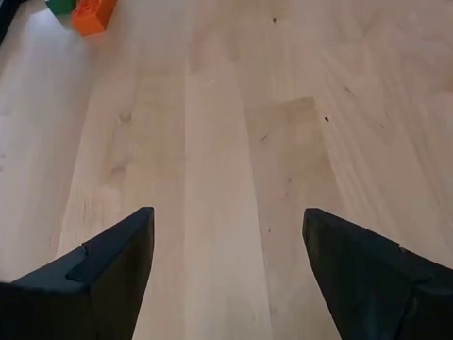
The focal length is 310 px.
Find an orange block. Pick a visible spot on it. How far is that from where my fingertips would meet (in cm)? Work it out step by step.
Where the fingertips would meet: at (230, 226), depth ~ 11.0 cm
Orange block: at (92, 24), depth ~ 32.7 cm
Forward = object depth - fingertip depth = 32.7 - 11.0 = 21.7 cm
Right of the fingertips ~ -12.9 cm
Down from the fingertips ~ -17.9 cm
Straight-line distance = sqrt(forward**2 + right**2 + down**2) = sqrt(21.7**2 + (-12.9)**2 + (-17.9)**2) = 30.9 cm
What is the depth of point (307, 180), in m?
0.185
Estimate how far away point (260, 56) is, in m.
0.246
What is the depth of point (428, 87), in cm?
19.1
